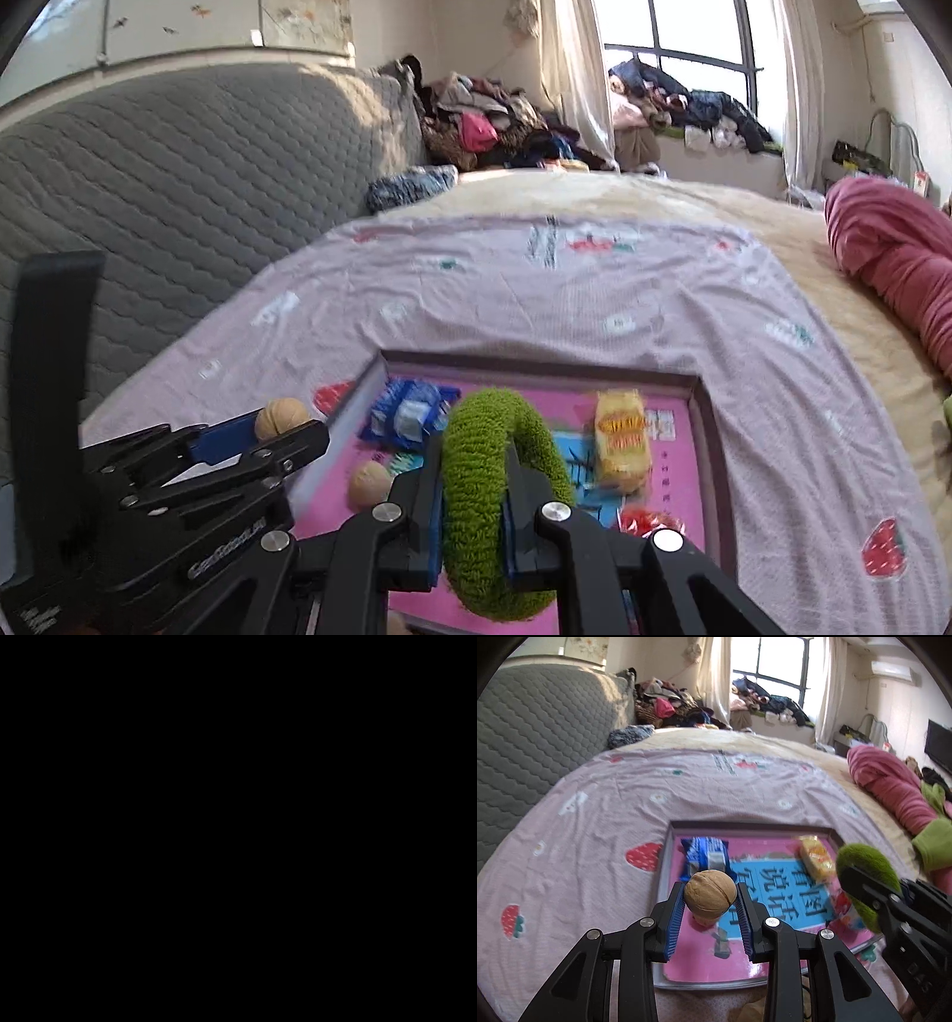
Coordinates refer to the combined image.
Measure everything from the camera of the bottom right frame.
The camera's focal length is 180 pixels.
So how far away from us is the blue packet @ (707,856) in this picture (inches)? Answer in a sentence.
The blue packet @ (707,856) sits about 9.2 in away.

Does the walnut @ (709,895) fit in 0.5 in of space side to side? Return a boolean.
false

